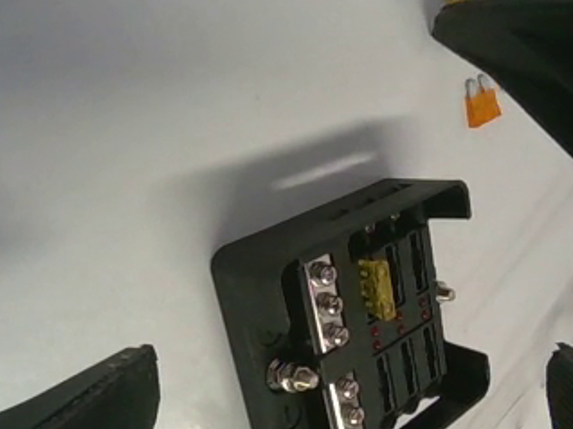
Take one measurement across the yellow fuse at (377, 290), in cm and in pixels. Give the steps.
Actual size ~ 1.9 cm
Edge pixels: (372, 260), (382, 319)
Size in pixels = sqrt((382 - 372)**2 + (319 - 260)**2) = 60 px
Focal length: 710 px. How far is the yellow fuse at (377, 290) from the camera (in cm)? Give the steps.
Depth = focal length * actual size / size in pixels = 710 * 1.9 / 60 = 22.5 cm
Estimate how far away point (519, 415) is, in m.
0.35
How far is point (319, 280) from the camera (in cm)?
20.7
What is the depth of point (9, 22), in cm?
16.5
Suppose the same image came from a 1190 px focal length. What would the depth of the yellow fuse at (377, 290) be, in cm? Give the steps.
Depth = focal length * actual size / size in pixels = 1190 * 1.9 / 60 = 37.7 cm
